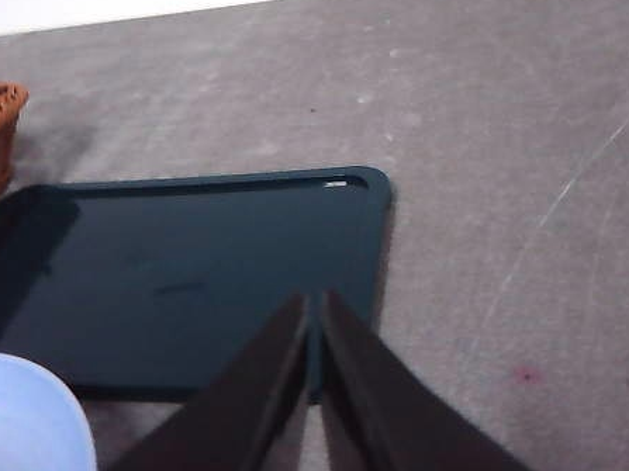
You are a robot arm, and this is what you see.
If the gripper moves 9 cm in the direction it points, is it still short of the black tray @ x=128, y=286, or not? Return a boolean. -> true
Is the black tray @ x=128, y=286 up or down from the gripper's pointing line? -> down
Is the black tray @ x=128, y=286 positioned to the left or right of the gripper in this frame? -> left
